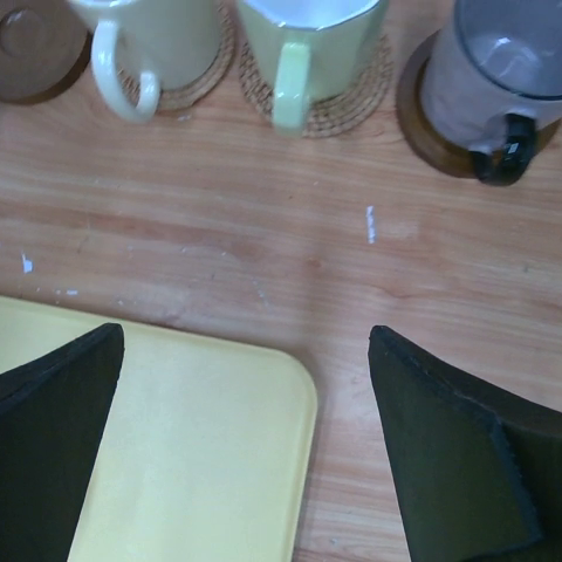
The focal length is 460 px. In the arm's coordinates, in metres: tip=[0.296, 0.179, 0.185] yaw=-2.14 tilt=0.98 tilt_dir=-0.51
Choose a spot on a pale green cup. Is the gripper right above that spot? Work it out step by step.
Pale green cup: at (312, 46)
Where the gripper would land: (275, 334)
Gap right in the picture ≈ 0.024 m
Gap up in the picture ≈ 0.139 m
Picture right, in the arm's axes = (cos(yaw), sin(yaw)) = (cos(-2.14), sin(-2.14)) = (-0.539, -0.842)
Picture up, in the arm's axes = (-sin(yaw), cos(yaw)) = (0.842, -0.539)
Move = gap right * picture right + gap up * picture up = 0.024 * (-0.539, -0.842) + 0.139 * (0.842, -0.539) = (0.104, -0.095) m
Target = tip + move = (0.296, 0.179) + (0.104, -0.095) = (0.400, 0.084) m
Length of the move = sqrt(0.104^2 + (-0.095)^2) = 0.141 m
Lined up (within 0.02 m)? 0.141 >= 0.02, so no
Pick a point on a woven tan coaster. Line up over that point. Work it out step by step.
Woven tan coaster: at (333, 116)
Where the gripper would land: (275, 334)
Gap right in the picture ≈ 0.041 m
Gap up in the picture ≈ 0.151 m
Picture right, in the arm's axes = (cos(yaw), sin(yaw)) = (cos(-2.14), sin(-2.14)) = (-0.539, -0.842)
Picture up, in the arm's axes = (-sin(yaw), cos(yaw)) = (0.842, -0.539)
Move = gap right * picture right + gap up * picture up = 0.041 * (-0.539, -0.842) + 0.151 * (0.842, -0.539) = (0.105, -0.116) m
Target = tip + move = (0.296, 0.179) + (0.105, -0.116) = (0.401, 0.063) m
Length of the move = sqrt(0.105^2 + (-0.116)^2) = 0.156 m
Lined up before moving (within 0.02 m)? 0.156 >= 0.02, so no
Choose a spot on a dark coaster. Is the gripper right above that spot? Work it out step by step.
Dark coaster: at (21, 49)
Where the gripper would land: (275, 334)
Gap right in the picture ≈ -0.193 m
Gap up in the picture ≈ 0.214 m
Picture right, in the arm's axes = (cos(yaw), sin(yaw)) = (cos(-2.14), sin(-2.14)) = (-0.539, -0.842)
Picture up, in the arm's axes = (-sin(yaw), cos(yaw)) = (0.842, -0.539)
Move = gap right * picture right + gap up * picture up = -0.193 * (-0.539, -0.842) + 0.214 * (0.842, -0.539) = (0.284, 0.047) m
Target = tip + move = (0.296, 0.179) + (0.284, 0.047) = (0.580, 0.226) m
Length of the move = sqrt(0.284^2 + 0.047^2) = 0.288 m
Lined up (within 0.02 m)? 0.288 >= 0.02, so no
